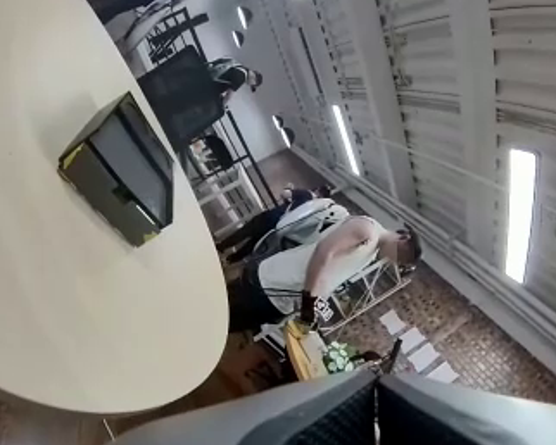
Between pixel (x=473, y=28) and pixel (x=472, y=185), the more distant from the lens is pixel (x=472, y=185).
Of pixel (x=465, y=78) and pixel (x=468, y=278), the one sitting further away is pixel (x=468, y=278).
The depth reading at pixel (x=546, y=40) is 2.9 feet.
